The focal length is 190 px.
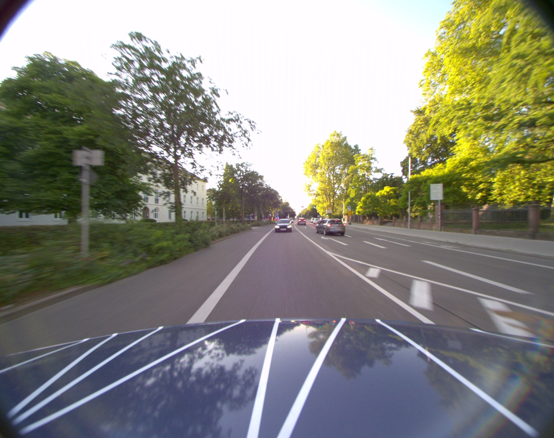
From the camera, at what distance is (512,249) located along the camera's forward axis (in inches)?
374

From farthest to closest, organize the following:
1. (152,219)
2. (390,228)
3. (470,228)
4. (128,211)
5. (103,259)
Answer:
1. (152,219)
2. (390,228)
3. (470,228)
4. (128,211)
5. (103,259)

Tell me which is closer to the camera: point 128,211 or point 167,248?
point 167,248

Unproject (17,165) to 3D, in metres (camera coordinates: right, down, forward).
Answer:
(-14.13, -3.00, 10.56)

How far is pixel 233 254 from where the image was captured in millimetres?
9455

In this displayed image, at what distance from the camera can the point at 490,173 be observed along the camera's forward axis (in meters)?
14.2

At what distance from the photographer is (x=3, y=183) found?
9.75 m

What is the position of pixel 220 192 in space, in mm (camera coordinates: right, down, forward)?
(-5482, -2745, 18386)

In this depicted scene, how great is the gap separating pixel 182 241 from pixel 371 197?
34275 millimetres

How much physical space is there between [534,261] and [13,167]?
24450 millimetres

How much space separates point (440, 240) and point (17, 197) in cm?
2500

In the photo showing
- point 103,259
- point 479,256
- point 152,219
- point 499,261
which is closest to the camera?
point 103,259

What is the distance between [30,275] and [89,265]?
38.0 inches

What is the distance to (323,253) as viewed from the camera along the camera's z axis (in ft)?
28.8

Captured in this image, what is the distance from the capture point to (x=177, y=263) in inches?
308

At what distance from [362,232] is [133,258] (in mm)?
20523

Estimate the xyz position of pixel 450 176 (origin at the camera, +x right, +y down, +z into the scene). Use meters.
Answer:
(16.47, -4.23, 18.64)

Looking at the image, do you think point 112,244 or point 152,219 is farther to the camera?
point 152,219

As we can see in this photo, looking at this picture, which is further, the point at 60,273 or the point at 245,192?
the point at 245,192

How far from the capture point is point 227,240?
1619 cm

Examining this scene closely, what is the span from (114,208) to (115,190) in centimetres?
254

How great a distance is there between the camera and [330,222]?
627 inches

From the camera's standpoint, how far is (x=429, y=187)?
2007 centimetres
